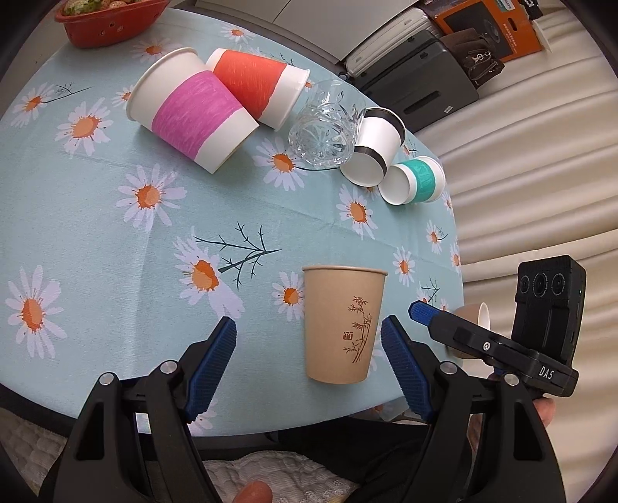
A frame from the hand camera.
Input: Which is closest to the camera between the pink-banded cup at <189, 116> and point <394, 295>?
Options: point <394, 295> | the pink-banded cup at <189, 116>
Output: the pink-banded cup at <189, 116>
